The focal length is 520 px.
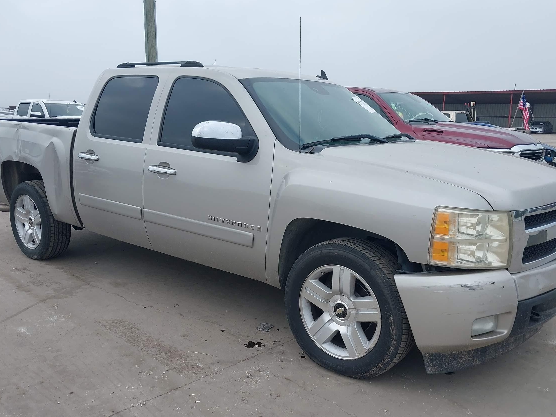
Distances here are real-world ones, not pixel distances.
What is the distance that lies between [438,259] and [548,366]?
1.28 m

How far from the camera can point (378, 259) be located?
285 centimetres

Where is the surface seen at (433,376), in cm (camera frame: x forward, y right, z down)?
(313, 93, 101)

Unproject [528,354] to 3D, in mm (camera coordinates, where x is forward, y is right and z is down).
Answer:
(3395, 1637, 952)

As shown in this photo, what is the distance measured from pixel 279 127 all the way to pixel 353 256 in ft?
3.44

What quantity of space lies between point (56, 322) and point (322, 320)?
201 centimetres

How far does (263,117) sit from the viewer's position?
11.4ft

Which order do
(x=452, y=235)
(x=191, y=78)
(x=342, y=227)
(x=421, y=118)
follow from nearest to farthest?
(x=452, y=235) < (x=342, y=227) < (x=191, y=78) < (x=421, y=118)

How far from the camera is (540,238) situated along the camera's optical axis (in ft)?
9.34

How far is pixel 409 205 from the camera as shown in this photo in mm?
2710

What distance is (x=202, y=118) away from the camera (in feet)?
12.5

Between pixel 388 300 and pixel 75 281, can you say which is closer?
pixel 388 300

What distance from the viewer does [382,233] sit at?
279 cm

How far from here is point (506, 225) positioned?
2.65m

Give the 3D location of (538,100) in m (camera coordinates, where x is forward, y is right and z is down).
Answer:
(51.81, 25.83, -10.76)

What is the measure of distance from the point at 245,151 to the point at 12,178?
11.2 feet

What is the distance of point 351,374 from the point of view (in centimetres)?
302

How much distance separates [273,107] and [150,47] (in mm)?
6136

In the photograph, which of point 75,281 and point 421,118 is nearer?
point 75,281

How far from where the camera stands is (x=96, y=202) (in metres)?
4.44

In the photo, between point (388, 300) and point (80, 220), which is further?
point (80, 220)

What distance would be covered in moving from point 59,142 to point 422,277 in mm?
3526

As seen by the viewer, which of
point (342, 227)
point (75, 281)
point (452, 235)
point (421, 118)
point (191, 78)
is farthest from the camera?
point (421, 118)
